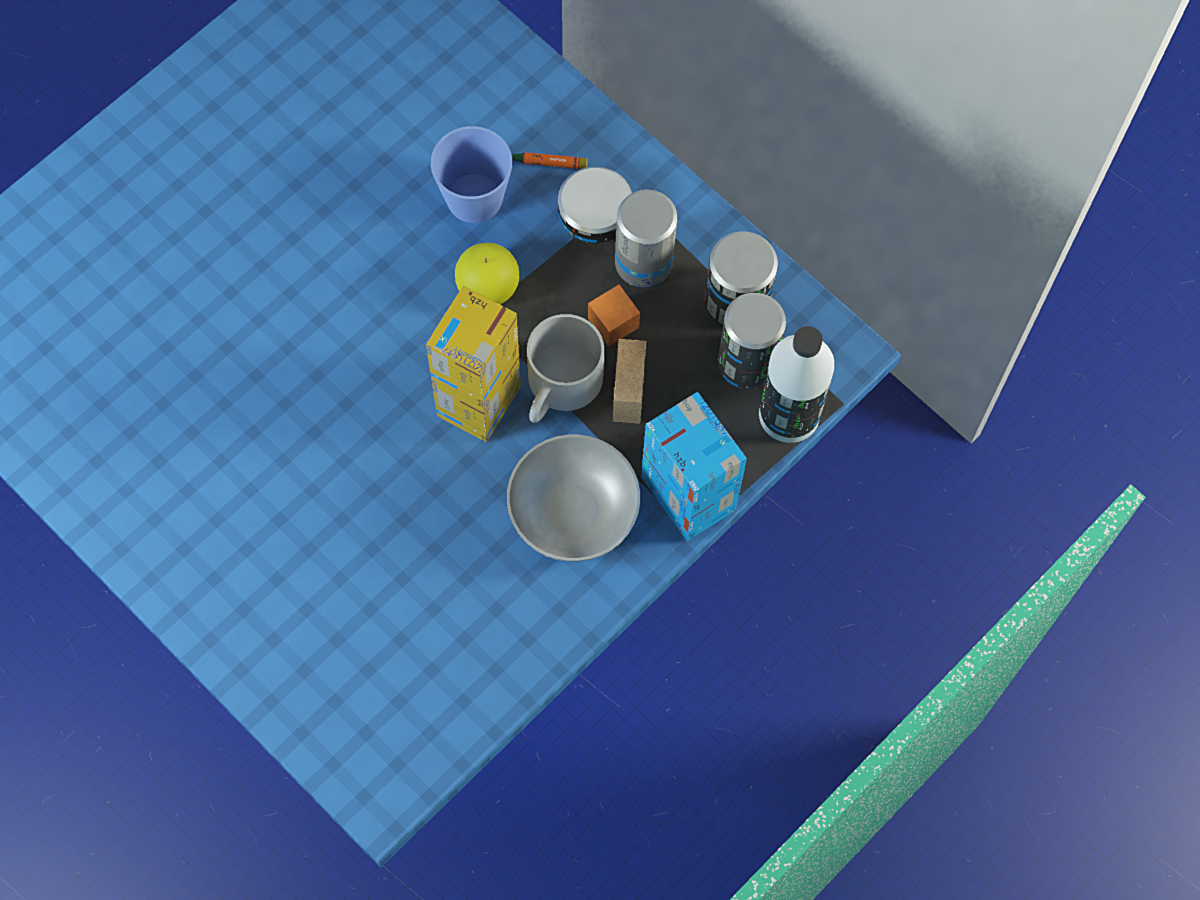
Along the viewing direction, how far away is the marker at (x=550, y=160)?
1: 2.59 metres 2: 1.69 metres
1
What is the depth value of the box at (x=629, y=381)?
1: 2.44 metres 2: 5.22 metres
1
Pixel (x=1146, y=21) is how far from the camera?
1: 3.44 metres 2: 5.07 metres 3: 2.33 metres 4: 7.48 metres
3
Tell me the distance from the viewpoint to the can at (x=645, y=238).
1: 2.44 metres 2: 4.45 metres 3: 8.14 metres
1
Distance of pixel (x=974, y=426) from the lens?
1: 0.71 metres 2: 1.20 metres 3: 3.39 metres 4: 2.02 metres
3
